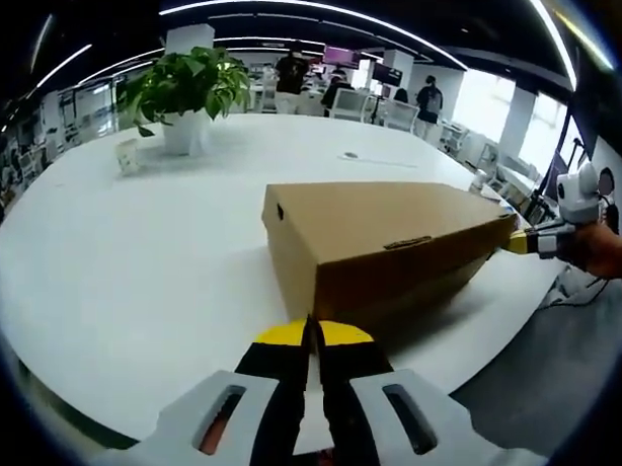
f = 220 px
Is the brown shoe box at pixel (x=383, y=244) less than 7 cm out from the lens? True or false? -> False.
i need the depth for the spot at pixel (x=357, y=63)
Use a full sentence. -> From the lens, the spot at pixel (x=357, y=63) is about 258 cm away.
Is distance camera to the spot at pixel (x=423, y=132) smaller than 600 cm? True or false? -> True.
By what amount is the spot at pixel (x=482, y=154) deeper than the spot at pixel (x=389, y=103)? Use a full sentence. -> The difference in camera distance, the spot at pixel (x=482, y=154) minus the spot at pixel (x=389, y=103), is 69 cm.
